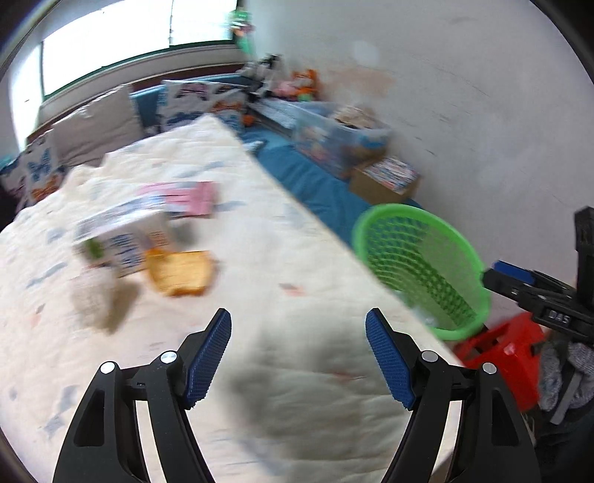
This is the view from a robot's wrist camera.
In terms of distance to the camera, between the spot at (287, 408) and the spot at (266, 310) the larger belongs to the spot at (266, 310).
Looking through the camera, the spot at (258, 221) is about 10.7 inches away.
Of the pair the spot at (180, 75) and the spot at (464, 267), the one farther out is the spot at (180, 75).
Of the spot at (289, 190) and the spot at (245, 390), the one farther from the camera is the spot at (289, 190).
The distance separating the spot at (245, 390) and the spot at (258, 221) is roughly 7.4 inches.
Going straight from the spot at (266, 310) to the spot at (287, 408) covers 3.5 inches.
The real-world distance between the spot at (180, 75) and the spot at (289, 190) is approximately 58.0 inches.
